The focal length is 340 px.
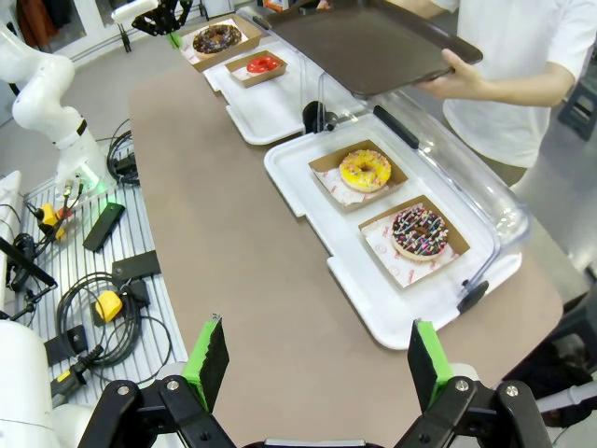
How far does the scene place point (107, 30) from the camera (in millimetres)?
3105

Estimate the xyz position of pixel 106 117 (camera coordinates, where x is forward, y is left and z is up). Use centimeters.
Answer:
(242.3, 162.5, 97.1)

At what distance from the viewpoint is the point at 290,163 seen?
662 mm

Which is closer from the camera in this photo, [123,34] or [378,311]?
[378,311]

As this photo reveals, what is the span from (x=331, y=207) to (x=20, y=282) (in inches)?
34.20

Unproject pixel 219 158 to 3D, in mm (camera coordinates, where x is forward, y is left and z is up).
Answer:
(708, 173, 160)

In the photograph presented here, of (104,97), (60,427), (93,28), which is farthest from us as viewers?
(93,28)

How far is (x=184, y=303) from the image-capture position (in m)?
0.524

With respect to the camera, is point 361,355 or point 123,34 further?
point 123,34

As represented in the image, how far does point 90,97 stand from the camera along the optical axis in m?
2.696

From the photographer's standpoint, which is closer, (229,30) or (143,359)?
(229,30)

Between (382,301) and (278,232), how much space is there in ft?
0.701

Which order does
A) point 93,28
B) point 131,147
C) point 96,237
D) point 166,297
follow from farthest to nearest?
1. point 93,28
2. point 131,147
3. point 96,237
4. point 166,297

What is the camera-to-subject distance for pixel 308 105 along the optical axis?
2.202ft

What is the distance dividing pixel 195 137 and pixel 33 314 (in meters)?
0.631

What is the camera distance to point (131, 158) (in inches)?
35.81

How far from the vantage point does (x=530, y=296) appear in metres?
0.481

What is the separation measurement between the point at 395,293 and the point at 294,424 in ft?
0.796

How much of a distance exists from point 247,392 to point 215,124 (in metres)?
0.605

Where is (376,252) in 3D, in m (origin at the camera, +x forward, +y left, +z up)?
(0.532, -0.122, -0.032)

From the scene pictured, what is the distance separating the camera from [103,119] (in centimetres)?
240.9

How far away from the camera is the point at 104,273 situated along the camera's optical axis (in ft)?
2.312

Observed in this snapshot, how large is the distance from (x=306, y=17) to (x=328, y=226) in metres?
0.457
